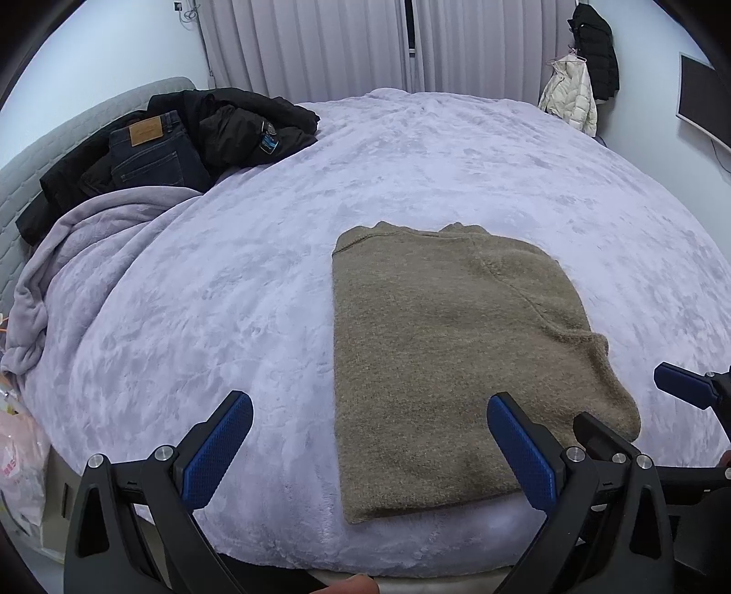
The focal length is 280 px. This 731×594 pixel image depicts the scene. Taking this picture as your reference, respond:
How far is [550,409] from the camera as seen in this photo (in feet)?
0.443

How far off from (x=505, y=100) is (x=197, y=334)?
5.338ft

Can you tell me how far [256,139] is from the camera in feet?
1.765

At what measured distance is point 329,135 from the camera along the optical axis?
0.695 metres

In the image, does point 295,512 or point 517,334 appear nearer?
point 295,512

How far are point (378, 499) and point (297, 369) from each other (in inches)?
4.95

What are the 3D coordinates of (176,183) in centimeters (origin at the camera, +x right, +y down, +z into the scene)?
(-45.3, -30.4, 50.3)

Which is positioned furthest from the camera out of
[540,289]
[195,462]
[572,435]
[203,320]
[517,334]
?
[203,320]

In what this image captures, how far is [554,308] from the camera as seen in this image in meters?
0.182

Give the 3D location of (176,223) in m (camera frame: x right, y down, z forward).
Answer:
(-0.383, -0.177, 0.449)

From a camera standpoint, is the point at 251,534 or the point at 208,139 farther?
the point at 208,139

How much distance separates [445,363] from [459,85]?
1.938 m

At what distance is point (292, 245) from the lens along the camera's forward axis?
34.5 centimetres

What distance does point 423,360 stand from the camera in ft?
0.561

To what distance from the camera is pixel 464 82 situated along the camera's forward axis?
127.9cm

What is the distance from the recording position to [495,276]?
0.726 feet

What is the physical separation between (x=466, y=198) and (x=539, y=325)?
27.8 cm
